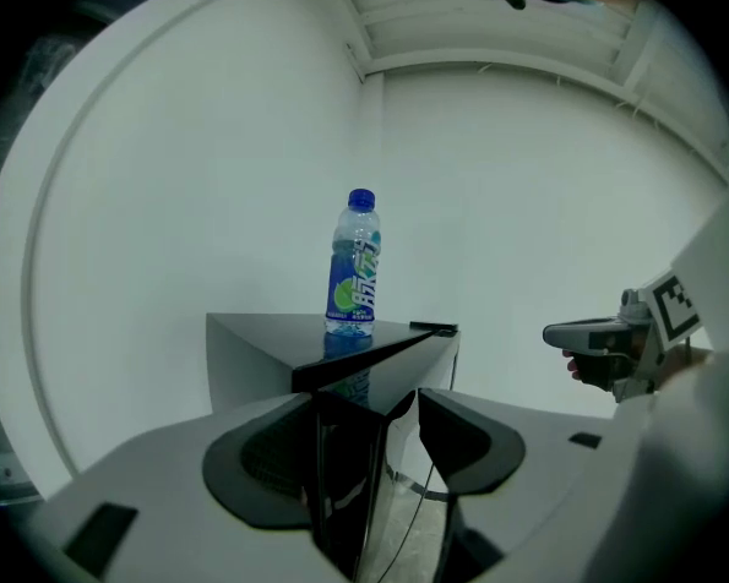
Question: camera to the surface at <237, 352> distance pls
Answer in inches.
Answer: Approximately 6.1 inches.

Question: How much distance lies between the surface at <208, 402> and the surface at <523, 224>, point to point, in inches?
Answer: They're about 47.4 inches apart.

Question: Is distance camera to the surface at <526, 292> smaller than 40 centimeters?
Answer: nope

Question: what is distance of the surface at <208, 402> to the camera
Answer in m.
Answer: The depth is 0.301 meters.

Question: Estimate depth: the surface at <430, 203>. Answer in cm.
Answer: About 77.4 centimeters.

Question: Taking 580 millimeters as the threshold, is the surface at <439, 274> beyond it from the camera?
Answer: yep

